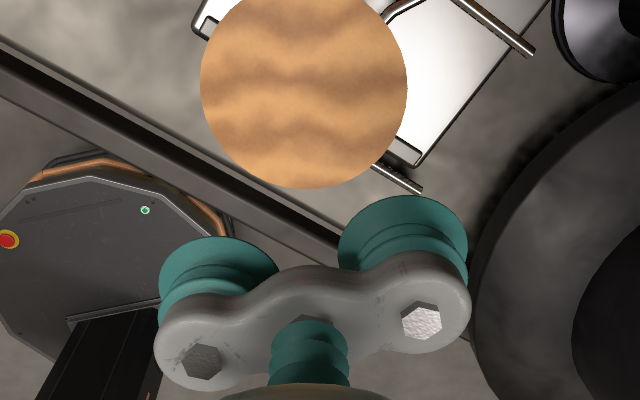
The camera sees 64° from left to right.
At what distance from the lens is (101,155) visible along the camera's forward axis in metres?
1.19

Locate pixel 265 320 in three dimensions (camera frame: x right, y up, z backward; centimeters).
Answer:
(-1.1, -2.5, -10.8)

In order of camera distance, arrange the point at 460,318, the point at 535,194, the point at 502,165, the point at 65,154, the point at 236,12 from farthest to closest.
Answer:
the point at 65,154 > the point at 502,165 > the point at 535,194 > the point at 236,12 > the point at 460,318

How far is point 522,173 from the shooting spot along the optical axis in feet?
1.43

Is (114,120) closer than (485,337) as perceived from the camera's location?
Yes

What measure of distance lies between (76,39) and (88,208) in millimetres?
762

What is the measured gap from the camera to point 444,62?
0.40 meters

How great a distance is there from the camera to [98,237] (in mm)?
1113

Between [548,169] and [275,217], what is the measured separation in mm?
226

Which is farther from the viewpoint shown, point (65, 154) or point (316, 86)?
point (65, 154)

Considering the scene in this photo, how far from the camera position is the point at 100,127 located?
0.40 meters

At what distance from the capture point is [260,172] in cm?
34.3

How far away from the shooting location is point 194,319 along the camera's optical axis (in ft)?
0.36

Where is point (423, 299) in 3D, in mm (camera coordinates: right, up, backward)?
(21, -21, -106)

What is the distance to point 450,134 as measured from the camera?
0.44 m

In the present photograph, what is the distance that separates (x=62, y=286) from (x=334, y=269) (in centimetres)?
122.0

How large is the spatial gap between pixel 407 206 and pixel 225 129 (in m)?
0.23

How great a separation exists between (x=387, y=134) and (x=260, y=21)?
104 mm

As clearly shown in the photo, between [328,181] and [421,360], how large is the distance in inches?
57.73

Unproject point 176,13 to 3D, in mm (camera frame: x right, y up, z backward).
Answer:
(-109, 141, -389)

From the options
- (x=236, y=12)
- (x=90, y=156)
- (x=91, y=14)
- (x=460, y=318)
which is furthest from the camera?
(x=90, y=156)

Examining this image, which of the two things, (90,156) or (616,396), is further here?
(90,156)

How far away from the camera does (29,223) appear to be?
1089 millimetres
